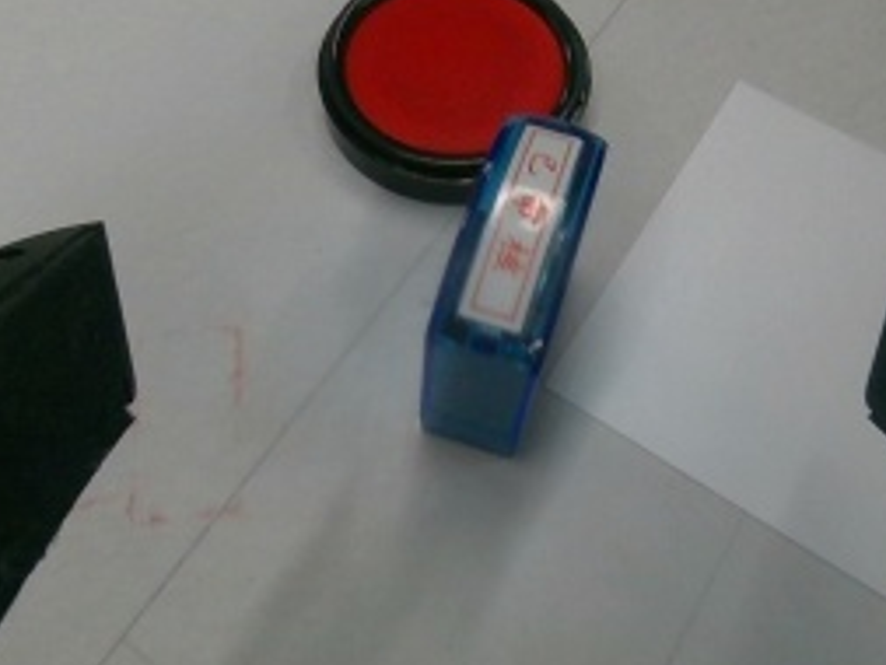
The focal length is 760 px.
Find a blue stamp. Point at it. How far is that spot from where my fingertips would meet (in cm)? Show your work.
Where the fingertips would meet: at (481, 292), depth ~ 10.8 cm
Blue stamp: at (509, 281), depth ~ 11.9 cm
Ahead = object depth - fingertip depth = 11.9 - 10.8 = 1.1 cm
Right of the fingertips ~ 0.5 cm
Down from the fingertips ~ -0.2 cm
Straight-line distance = sqrt(ahead**2 + right**2 + down**2) = sqrt(1.1**2 + 0.5**2 + (-0.2)**2) = 1.2 cm
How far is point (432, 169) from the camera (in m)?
0.180
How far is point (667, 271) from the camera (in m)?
0.184
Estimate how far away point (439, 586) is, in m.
0.155
